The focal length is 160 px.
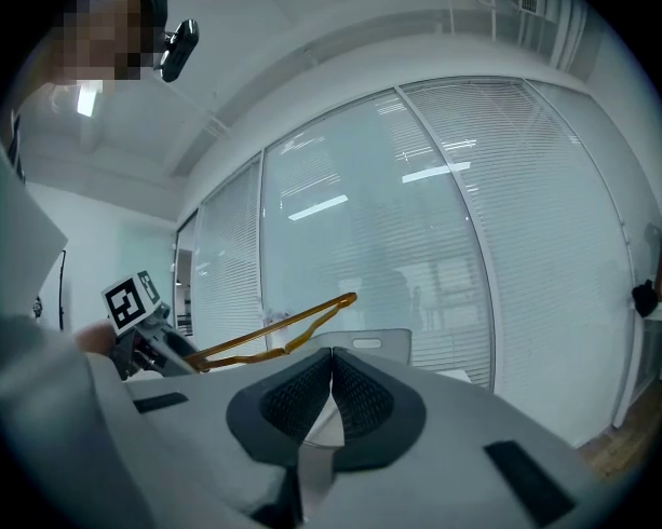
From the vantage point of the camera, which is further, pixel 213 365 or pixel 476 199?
pixel 476 199

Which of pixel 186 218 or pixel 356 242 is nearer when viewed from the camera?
pixel 356 242

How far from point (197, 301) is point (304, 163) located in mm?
1580

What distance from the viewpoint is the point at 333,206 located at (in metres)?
0.781

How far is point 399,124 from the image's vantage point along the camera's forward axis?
687 millimetres

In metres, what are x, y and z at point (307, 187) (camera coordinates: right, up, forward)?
(-0.137, 0.444, 0.877)

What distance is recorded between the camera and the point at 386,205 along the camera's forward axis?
2.184 feet

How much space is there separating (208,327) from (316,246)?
124.3 cm

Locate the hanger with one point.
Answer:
[287,321]

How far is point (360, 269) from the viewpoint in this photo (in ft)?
2.229

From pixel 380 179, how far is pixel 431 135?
0.372 meters

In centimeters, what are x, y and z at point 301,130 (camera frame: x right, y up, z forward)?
(-22.2, 101.4, 101.2)

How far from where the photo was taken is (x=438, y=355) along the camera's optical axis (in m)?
0.496

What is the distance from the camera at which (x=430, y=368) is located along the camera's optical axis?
19.64 inches

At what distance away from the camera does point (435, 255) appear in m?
0.556

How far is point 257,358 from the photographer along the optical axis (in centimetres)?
18.4

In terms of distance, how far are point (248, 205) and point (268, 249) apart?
471 millimetres

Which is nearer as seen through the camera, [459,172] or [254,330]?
[459,172]
